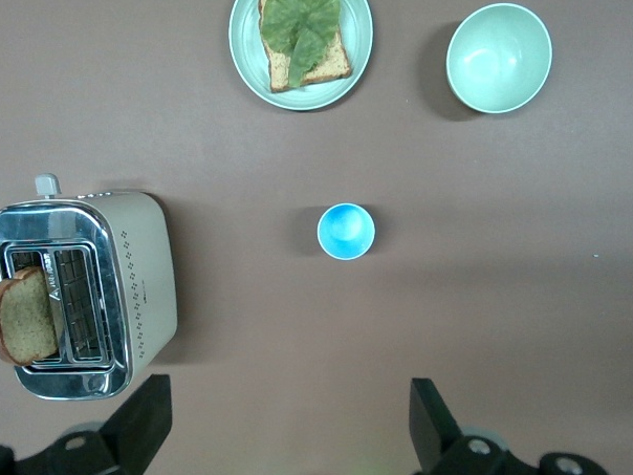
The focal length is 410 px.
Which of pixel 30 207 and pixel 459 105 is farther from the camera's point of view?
pixel 459 105

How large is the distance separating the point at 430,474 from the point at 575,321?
68.5 centimetres

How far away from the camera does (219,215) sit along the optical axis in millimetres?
635

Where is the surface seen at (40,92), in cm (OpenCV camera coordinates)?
(-41.6, -21.8, 61.1)

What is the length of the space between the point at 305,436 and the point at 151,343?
0.32m

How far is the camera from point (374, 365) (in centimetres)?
66.8

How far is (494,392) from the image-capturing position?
2.193 ft

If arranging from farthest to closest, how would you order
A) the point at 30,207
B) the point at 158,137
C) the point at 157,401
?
the point at 158,137, the point at 30,207, the point at 157,401

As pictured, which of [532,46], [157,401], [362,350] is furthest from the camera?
[362,350]

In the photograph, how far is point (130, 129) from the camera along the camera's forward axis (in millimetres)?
616

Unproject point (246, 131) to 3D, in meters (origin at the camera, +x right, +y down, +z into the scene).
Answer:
(-0.104, -0.158, 0.611)

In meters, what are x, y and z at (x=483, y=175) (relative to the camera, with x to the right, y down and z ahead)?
(0.251, -0.093, 0.610)

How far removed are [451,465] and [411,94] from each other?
57.3cm

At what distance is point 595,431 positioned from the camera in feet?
2.21

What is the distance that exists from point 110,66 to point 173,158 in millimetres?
159

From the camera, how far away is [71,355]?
0.50 metres

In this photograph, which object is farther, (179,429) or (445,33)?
(179,429)

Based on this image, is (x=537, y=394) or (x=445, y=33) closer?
(x=445, y=33)

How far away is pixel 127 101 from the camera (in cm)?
60.9

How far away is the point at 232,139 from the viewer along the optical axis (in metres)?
0.61

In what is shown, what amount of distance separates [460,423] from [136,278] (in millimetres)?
567

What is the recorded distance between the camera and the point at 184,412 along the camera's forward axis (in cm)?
69.6

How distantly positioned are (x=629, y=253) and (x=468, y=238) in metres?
0.25
